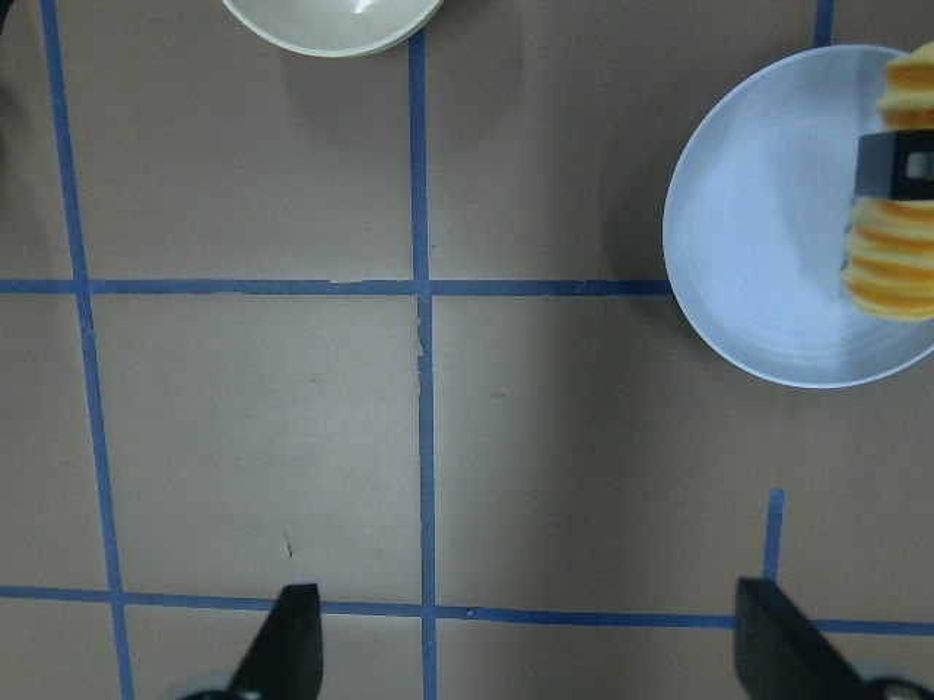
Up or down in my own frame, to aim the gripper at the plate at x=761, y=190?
up

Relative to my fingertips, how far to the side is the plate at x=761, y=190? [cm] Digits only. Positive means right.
16.7

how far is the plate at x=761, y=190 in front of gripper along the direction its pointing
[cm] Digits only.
28.1

